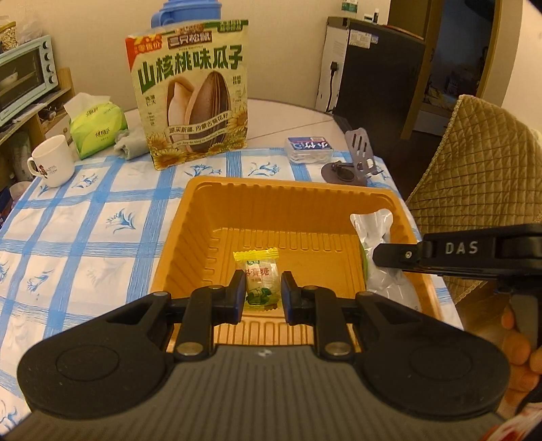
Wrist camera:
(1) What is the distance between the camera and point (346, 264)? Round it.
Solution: It's 30 centimeters away.
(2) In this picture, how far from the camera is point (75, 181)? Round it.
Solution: It's 40 centimeters away.
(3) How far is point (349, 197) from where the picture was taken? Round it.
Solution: 31 centimeters, roughly.
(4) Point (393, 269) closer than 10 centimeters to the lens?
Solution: no
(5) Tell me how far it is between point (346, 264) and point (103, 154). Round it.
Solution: It's about 53 centimeters.
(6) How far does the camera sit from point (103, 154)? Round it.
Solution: 47 centimeters, roughly.
